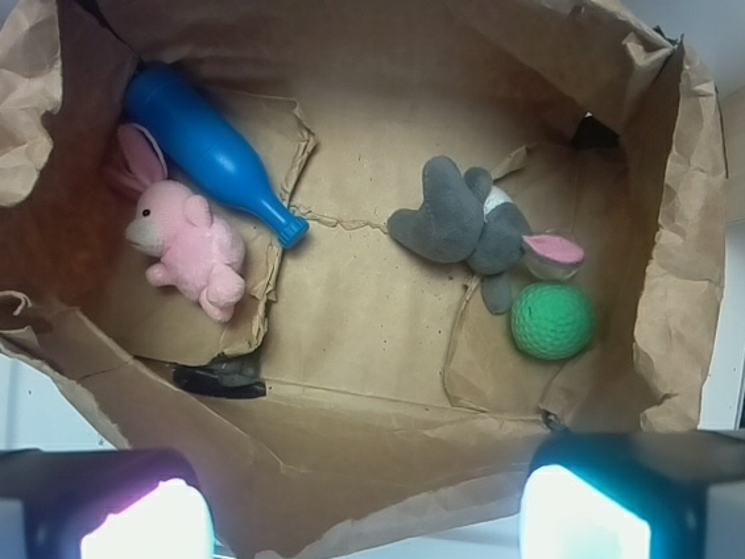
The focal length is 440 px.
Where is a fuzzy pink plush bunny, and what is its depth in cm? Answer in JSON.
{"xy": [186, 237], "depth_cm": 21.6}
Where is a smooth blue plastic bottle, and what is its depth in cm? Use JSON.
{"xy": [206, 145], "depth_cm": 21.9}
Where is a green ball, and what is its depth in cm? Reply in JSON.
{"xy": [553, 321], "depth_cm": 21.2}
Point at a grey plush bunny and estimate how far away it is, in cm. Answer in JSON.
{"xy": [470, 231], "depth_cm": 19.6}
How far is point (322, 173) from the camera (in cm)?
24.9
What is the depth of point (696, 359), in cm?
12.3
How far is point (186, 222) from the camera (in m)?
0.215
